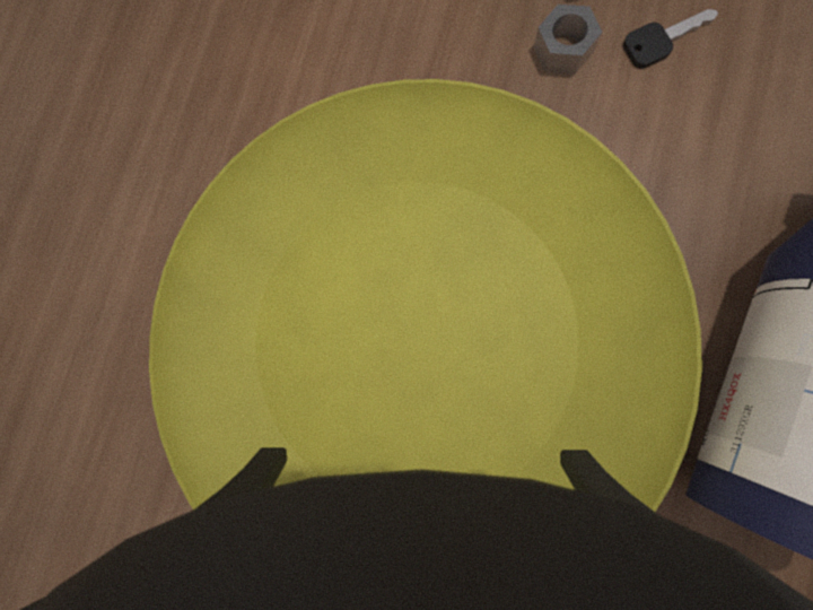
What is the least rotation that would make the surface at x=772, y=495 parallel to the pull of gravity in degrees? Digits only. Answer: 49
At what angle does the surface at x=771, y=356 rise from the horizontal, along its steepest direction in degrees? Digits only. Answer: 68
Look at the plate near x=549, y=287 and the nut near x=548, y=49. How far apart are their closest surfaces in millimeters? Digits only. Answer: 36
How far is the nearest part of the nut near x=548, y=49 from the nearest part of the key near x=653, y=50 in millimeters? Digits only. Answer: 14
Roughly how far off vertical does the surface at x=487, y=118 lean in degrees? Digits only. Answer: 58
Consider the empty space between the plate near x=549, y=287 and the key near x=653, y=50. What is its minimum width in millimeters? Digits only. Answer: 61
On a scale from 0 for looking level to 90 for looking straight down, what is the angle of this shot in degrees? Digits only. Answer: 80
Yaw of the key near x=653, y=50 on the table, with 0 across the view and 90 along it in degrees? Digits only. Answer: 23
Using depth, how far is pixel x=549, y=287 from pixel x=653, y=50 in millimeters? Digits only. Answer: 128
